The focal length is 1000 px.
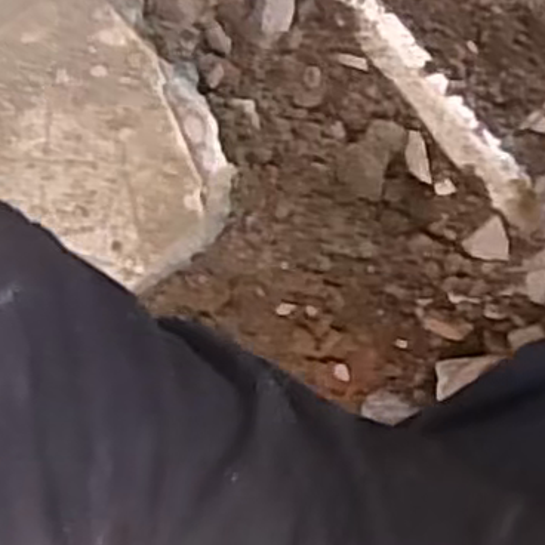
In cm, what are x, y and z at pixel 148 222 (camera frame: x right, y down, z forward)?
(-7.8, -3.2, 64.2)

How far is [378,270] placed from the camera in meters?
0.734

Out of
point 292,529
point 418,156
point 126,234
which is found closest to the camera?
point 292,529

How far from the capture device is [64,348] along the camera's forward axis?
187 millimetres

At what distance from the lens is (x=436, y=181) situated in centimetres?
70.8

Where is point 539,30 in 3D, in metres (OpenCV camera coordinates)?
(0.193, -0.174, 0.703)

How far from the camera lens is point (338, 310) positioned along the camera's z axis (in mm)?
729

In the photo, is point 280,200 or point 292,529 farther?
point 280,200

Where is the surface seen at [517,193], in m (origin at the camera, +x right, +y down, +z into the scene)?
(0.173, -0.056, 0.697)

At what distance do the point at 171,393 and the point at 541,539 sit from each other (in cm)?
8.1

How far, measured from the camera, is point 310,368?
2.398ft

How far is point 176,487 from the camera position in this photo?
18.3 cm

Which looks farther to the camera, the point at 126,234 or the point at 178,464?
the point at 126,234

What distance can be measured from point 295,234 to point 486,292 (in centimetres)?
14.3

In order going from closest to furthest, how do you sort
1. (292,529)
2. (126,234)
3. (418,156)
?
(292,529), (126,234), (418,156)

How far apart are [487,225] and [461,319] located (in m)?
0.069

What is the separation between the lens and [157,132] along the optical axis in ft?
2.115

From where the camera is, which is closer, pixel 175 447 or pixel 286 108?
pixel 175 447

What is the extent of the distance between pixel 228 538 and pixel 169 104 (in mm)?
498

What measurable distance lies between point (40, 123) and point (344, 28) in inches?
9.01

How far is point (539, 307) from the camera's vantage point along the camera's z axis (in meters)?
0.692

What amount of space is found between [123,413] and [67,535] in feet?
0.075

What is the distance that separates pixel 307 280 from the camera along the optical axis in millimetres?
727
